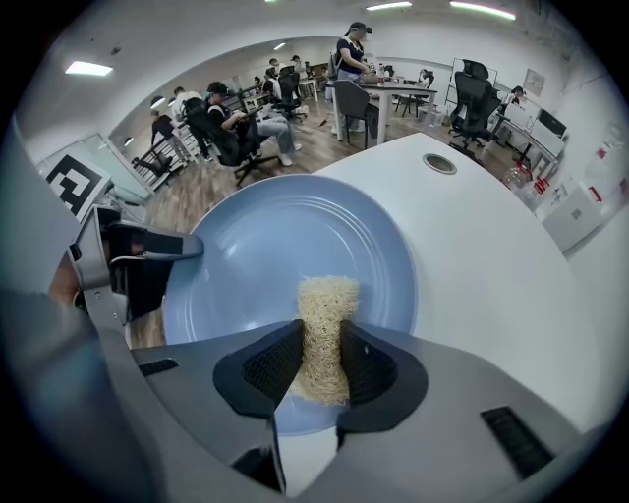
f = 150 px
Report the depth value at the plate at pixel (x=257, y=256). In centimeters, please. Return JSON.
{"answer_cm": 16.7}
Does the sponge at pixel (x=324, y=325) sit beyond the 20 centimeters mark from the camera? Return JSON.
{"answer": false}
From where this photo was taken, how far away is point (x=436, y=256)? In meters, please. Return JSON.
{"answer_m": 0.136}
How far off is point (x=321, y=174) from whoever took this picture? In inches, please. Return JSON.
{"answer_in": 8.8}
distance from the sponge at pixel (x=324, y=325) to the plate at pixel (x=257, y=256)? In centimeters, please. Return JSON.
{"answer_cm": 11.3}
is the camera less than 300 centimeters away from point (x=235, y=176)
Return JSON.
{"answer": true}
